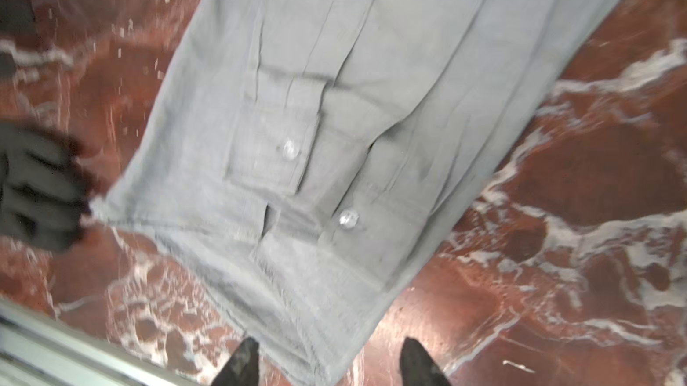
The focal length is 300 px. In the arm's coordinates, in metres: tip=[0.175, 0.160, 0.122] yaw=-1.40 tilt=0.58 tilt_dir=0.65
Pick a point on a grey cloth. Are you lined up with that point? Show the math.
Grey cloth: pixel (379, 44)
Where the gripper would land: (365, 276)
Error right in the picture ≈ 0.009 m
Error up in the picture ≈ 0.140 m
Picture right, in the arm's axes = (cos(yaw), sin(yaw)) = (cos(-1.40), sin(-1.40)) = (0.170, -0.985)
Picture up, in the arm's axes = (-sin(yaw), cos(yaw)) = (0.985, 0.170)
Move = error right * picture right + error up * picture up = 0.009 * (0.170, -0.985) + 0.140 * (0.985, 0.170) = (0.139, 0.015) m
Target = tip + move = (0.175, 0.160) + (0.139, 0.015) = (0.314, 0.175) m
Distance to move = sqrt(0.139^2 + 0.015^2) = 0.140 m
Lined up (within 0.02 m)? 0.140 >= 0.02, so no
